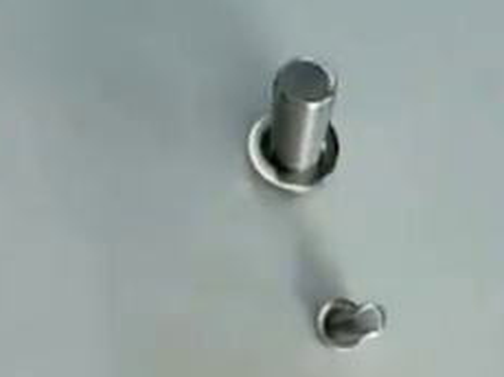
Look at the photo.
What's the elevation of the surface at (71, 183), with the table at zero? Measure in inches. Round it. 0
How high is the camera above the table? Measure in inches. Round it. 7
